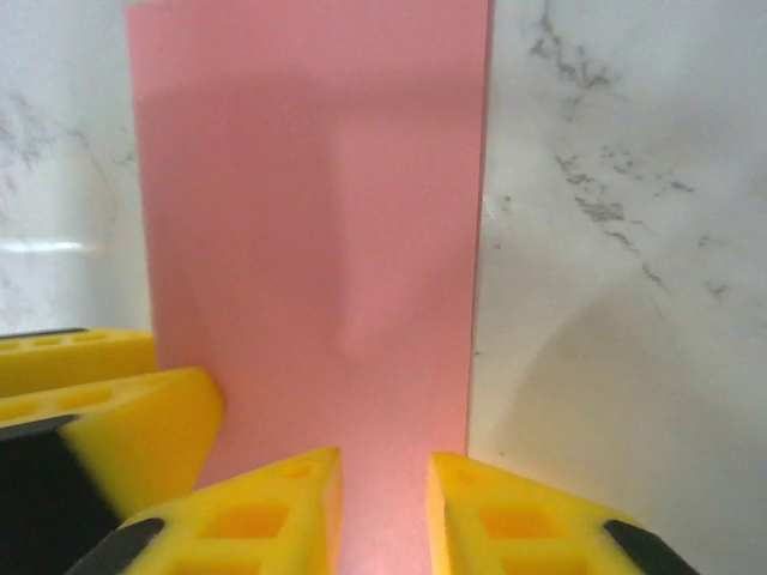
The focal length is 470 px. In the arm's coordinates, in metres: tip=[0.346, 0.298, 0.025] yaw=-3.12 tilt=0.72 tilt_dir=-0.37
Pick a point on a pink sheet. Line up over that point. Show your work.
Pink sheet: pixel (309, 131)
Going straight down, the gripper lands at: (417, 452)
Offset right in the image ~ -0.027 m
Offset up in the image ~ 0.069 m
Image right, in the arm's axes = (cos(yaw), sin(yaw)) = (cos(-3.12), sin(-3.12)) = (-1.000, -0.022)
Image up, in the arm's axes = (-sin(yaw), cos(yaw)) = (0.022, -1.000)
Move = offset right * image right + offset up * image up = -0.027 * (-1.000, -0.022) + 0.069 * (0.022, -1.000) = (0.029, -0.068) m
Target = tip + move = (0.346, 0.298) + (0.029, -0.068) = (0.375, 0.230) m
Length of the move = sqrt(0.029**2 + (-0.068)**2) = 0.074 m
Lined up already (within 0.02 m)? 0.074 >= 0.02, so no
